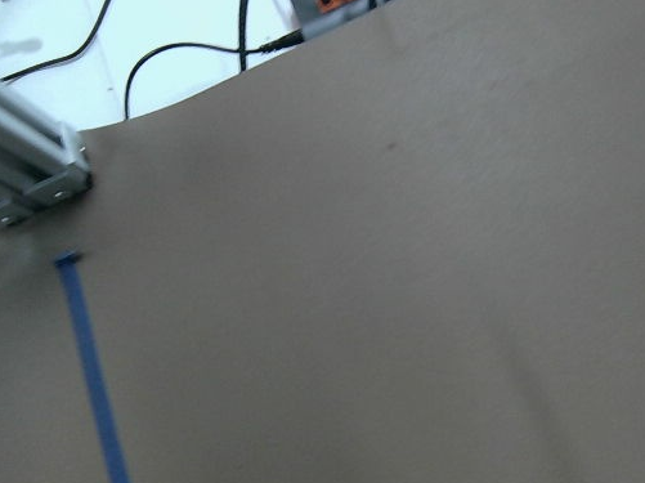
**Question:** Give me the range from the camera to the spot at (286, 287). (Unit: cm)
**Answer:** 30.2 cm.

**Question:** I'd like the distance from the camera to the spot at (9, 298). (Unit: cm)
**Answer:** 33.1 cm.

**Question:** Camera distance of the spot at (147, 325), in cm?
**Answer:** 31.1 cm.

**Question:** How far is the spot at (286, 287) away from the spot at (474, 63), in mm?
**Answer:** 153 mm.

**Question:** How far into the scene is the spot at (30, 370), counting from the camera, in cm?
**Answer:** 31.7 cm.

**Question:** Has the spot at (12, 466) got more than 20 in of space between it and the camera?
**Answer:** No.

